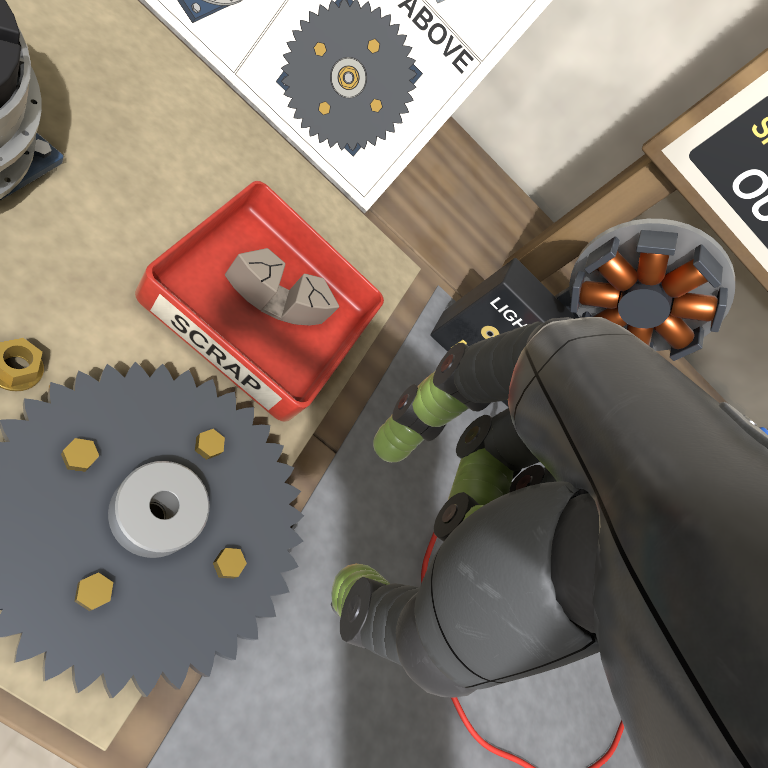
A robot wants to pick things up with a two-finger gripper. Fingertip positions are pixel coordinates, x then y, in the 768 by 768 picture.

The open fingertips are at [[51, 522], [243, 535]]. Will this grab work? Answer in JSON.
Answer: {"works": true}

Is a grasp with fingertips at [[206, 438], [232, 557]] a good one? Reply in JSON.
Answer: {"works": false, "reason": "slips"}

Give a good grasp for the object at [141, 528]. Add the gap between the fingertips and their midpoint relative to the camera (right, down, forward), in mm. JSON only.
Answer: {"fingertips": [[110, 459], [201, 563]], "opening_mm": 65, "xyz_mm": [-107, 60, 284]}

